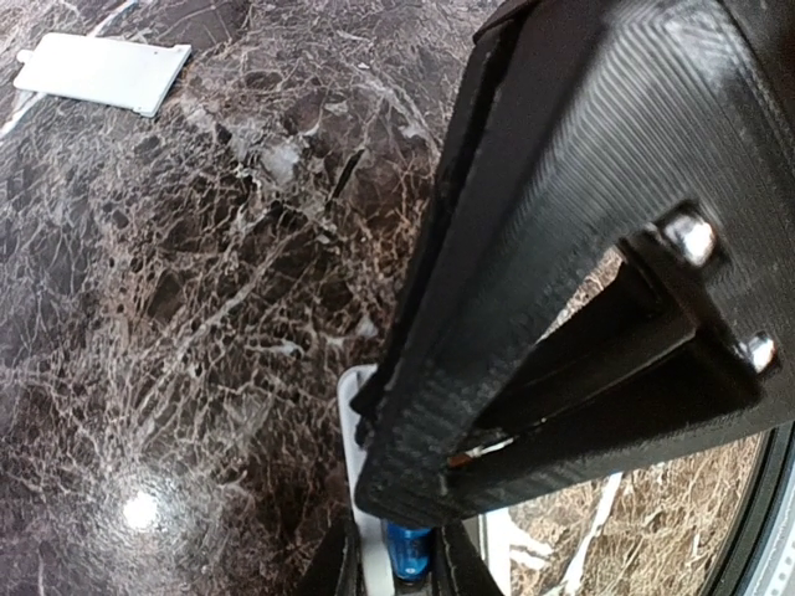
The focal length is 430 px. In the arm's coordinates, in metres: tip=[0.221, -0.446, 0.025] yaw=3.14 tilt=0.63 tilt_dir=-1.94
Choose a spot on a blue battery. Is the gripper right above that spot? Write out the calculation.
Blue battery: pixel (410, 546)
Where the gripper would land: (385, 510)
Error right in the picture ~ 0.000 m
Error up in the picture ~ -0.002 m
Picture right, in the arm's axes = (cos(yaw), sin(yaw)) = (cos(3.14), sin(3.14)) = (-1.000, 0.002)
Picture up, in the arm's axes = (-sin(yaw), cos(yaw)) = (-0.002, -1.000)
Move = error right * picture right + error up * picture up = 0.000 * (-1.000, 0.002) + (-0.002) * (-0.002, -1.000) = (0.000, 0.002) m
Goal = tip + move = (0.221, -0.446) + (0.000, 0.002) = (0.221, -0.444) m
Distance to move = sqrt(0.000**2 + 0.002**2) = 0.002 m
Lined up (within 0.02 m)? 0.002 < 0.02, so yes
